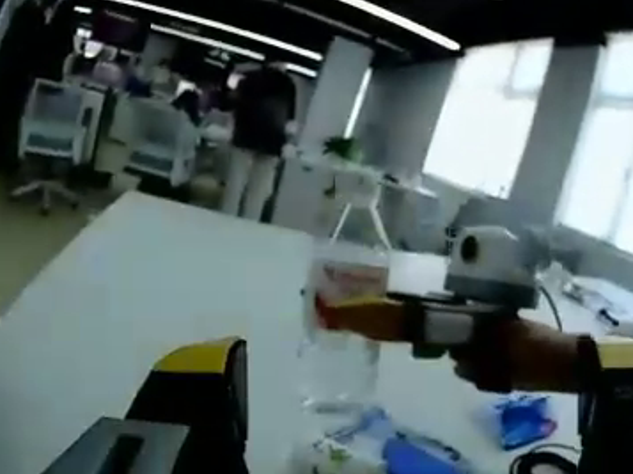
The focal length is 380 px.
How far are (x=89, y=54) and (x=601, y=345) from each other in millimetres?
3903

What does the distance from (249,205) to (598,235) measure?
107.92 inches

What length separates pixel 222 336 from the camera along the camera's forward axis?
22.46 inches

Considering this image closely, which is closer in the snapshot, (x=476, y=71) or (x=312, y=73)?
(x=476, y=71)

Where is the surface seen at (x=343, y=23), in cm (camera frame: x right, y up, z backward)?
(26.9, 300.3, -474.1)

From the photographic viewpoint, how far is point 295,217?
3383 mm

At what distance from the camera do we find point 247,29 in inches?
202.37

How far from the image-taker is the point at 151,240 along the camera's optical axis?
80.6 cm

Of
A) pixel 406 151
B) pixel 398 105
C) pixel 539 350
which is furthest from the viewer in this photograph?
pixel 398 105

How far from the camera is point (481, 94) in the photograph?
3.716 meters

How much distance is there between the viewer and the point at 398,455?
0.393 m

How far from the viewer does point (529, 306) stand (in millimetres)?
271

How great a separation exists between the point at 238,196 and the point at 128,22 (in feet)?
6.292

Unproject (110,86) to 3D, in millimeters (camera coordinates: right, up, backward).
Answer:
(-1974, 1254, -2890)

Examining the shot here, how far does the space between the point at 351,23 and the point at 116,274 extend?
519.0 centimetres

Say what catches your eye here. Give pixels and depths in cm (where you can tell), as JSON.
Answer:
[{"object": "white desk", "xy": [133, 313], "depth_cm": 54.0}, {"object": "black cable", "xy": [555, 473]}, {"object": "blue-labelled wipes packet", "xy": [399, 469], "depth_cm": 36.9}]

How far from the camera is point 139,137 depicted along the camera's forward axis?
2565 mm

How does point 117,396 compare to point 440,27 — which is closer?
point 117,396
